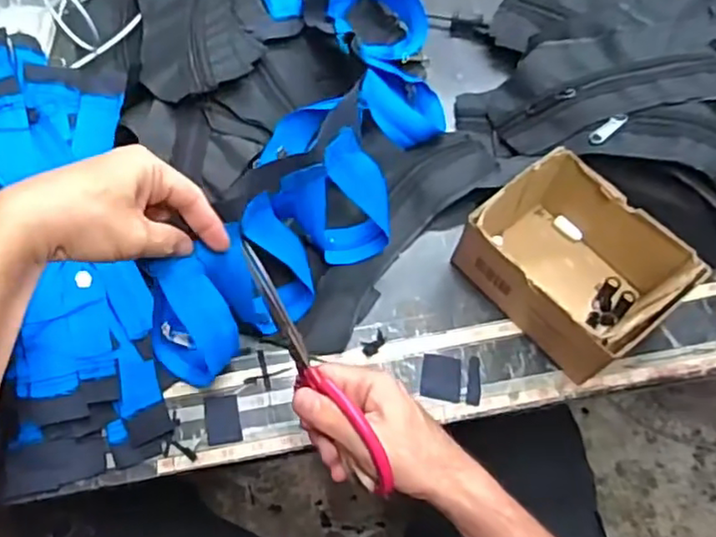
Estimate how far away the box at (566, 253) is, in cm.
56.3
